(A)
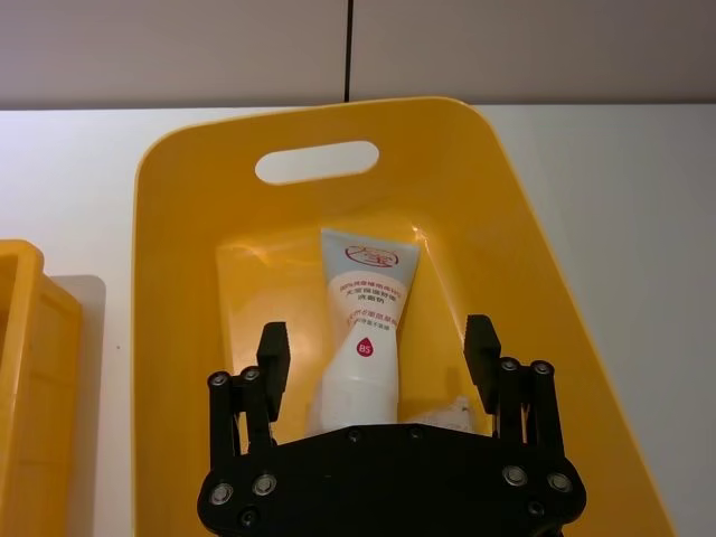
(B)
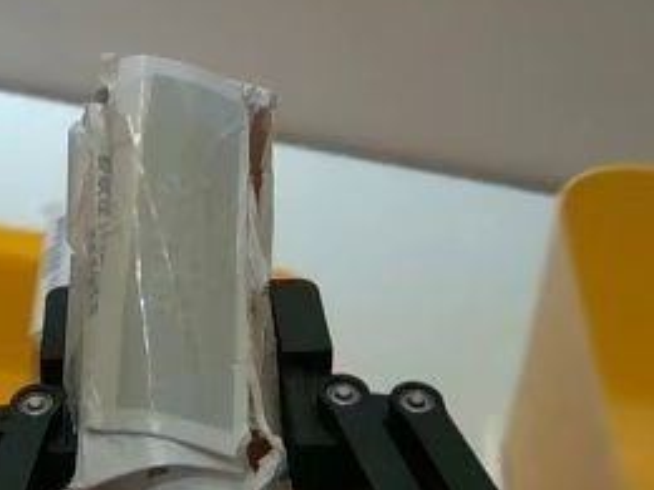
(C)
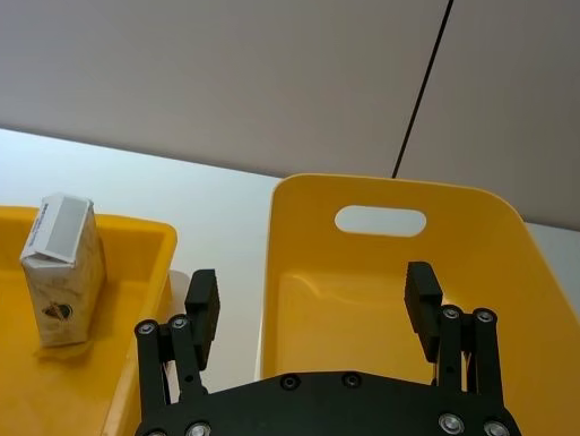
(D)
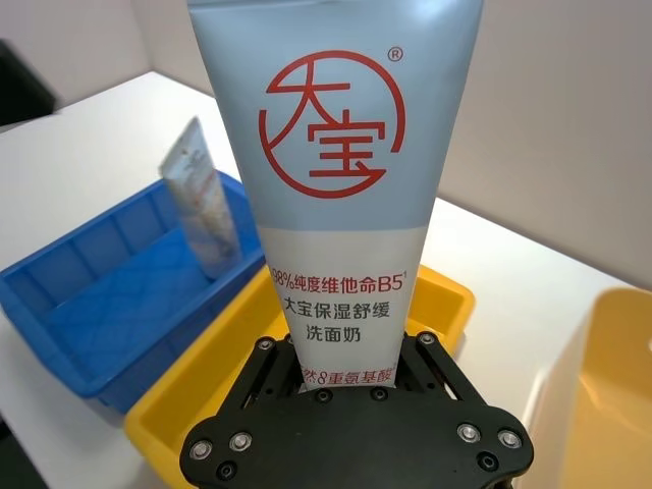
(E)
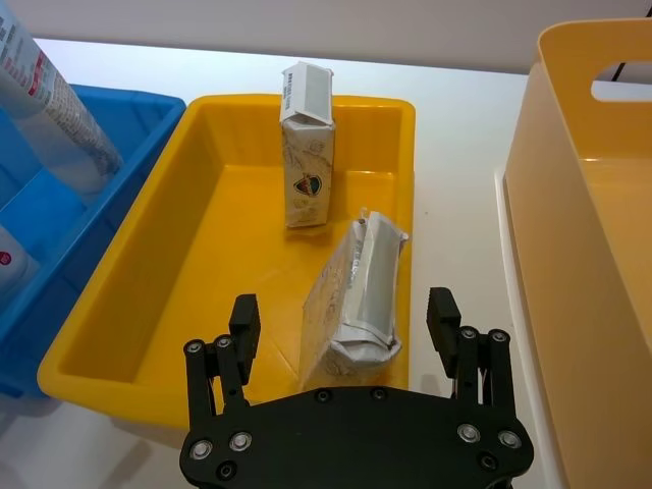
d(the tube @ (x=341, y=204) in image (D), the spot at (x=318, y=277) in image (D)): 20 millimeters.
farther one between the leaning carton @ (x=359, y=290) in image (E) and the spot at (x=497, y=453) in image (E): The leaning carton @ (x=359, y=290) in image (E).
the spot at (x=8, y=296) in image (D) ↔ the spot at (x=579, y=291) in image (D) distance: 563 millimeters.
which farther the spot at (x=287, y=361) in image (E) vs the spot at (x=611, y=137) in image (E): The spot at (x=611, y=137) in image (E).
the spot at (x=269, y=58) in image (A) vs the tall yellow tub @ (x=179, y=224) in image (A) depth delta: 105 millimeters.
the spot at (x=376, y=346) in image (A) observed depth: 270 millimeters.
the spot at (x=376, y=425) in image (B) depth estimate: 154 millimeters.
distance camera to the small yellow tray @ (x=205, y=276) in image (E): 302 millimeters.
